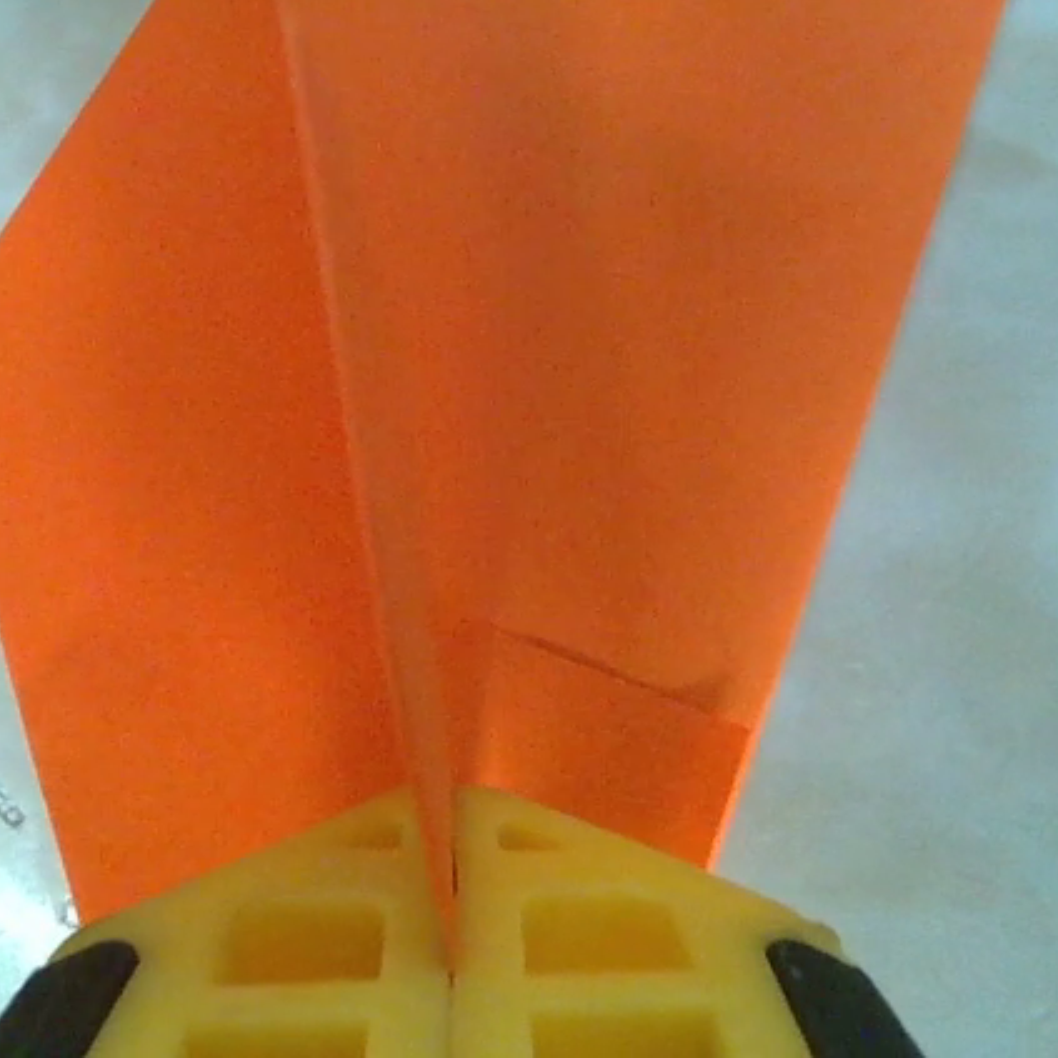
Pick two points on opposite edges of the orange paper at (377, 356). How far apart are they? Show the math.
Real span ≈ 10.5 cm
Edges: (5, 229), (831, 511)
Span in the image = √((831 - 5)² + (511 - 229)²) = 873 px
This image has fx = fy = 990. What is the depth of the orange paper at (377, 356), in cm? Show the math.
Distance = focal length · real span / span in the image = 990 · 10.5 / 873 = 11.9 cm
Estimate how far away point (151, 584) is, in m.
0.111
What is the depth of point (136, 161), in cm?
12.5
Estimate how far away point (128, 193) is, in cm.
12.4
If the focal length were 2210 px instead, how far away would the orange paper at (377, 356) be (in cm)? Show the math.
Distance = focal length · real span / span in the image = 2210 · 10.5 / 873 = 26.6 cm
